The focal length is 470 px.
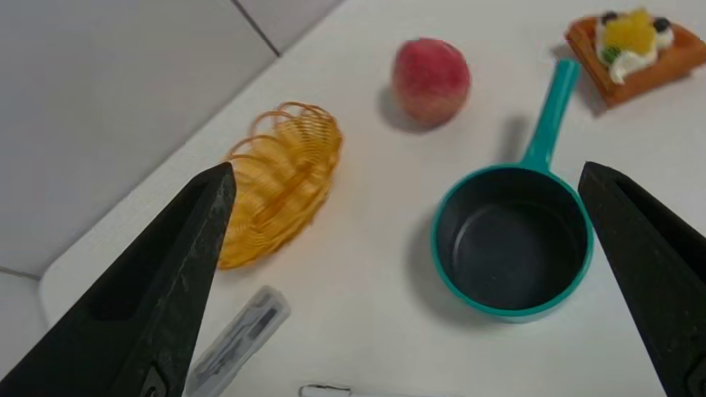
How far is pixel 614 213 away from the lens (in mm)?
107

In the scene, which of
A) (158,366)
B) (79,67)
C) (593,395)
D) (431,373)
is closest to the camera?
(158,366)

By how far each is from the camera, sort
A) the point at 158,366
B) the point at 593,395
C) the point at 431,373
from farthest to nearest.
the point at 431,373 → the point at 593,395 → the point at 158,366

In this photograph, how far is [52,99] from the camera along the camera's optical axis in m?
0.462

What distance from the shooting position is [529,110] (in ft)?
1.402

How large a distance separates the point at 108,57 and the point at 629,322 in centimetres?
51.3

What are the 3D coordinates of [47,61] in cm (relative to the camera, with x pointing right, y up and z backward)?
(-27.9, 12.5, -43.6)

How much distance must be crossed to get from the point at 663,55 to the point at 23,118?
57.2cm

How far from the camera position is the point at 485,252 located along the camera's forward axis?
0.393 metres

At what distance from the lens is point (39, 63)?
43.4 cm

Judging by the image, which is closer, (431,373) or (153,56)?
(431,373)

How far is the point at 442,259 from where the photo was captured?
0.357 m

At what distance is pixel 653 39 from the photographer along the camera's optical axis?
0.356 m

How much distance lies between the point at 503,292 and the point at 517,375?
63 mm

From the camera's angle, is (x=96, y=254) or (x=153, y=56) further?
(x=96, y=254)

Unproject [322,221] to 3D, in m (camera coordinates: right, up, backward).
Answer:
(-0.029, -0.023, -0.469)

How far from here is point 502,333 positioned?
1.209 ft

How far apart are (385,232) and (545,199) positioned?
0.144 m

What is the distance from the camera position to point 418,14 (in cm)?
52.3

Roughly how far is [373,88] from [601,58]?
223mm

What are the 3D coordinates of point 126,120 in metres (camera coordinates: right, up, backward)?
(-0.247, 0.085, -0.520)

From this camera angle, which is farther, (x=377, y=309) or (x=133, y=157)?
(x=133, y=157)

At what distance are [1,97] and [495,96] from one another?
17.98 inches
